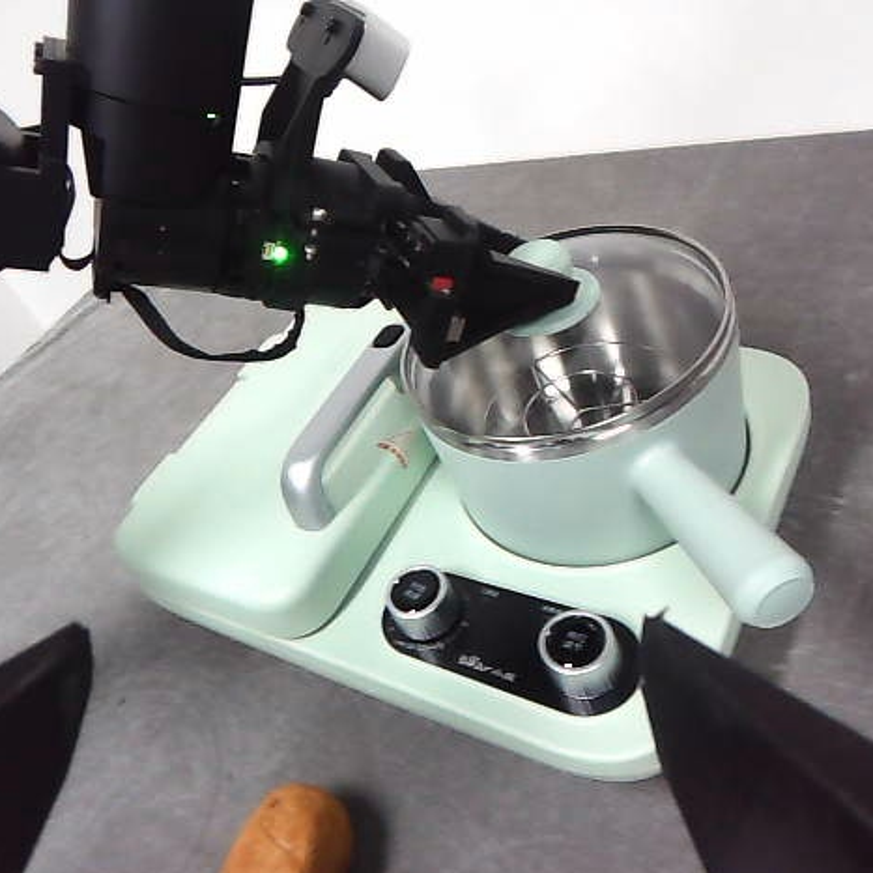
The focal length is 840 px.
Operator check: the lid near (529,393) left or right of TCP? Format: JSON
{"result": "right"}
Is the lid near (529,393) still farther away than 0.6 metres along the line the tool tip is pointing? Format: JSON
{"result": false}
